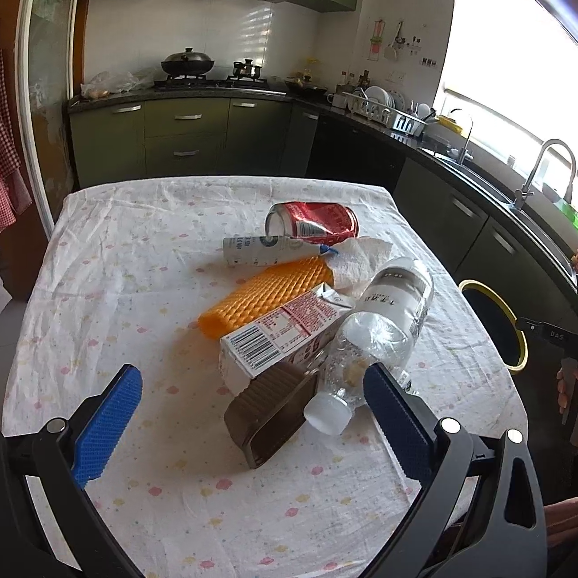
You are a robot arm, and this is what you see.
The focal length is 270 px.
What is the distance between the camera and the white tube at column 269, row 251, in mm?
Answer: Roughly 287 mm from the viewpoint.
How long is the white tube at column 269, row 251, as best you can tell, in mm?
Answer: Probably 121 mm.
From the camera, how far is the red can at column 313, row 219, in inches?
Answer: I'd estimate 12 in.
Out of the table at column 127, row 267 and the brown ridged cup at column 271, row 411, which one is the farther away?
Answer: The table, I'd say.
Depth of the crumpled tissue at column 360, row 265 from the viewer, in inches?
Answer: Its depth is about 11 in.
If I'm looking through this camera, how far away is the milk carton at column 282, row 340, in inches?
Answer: That's 7 in.
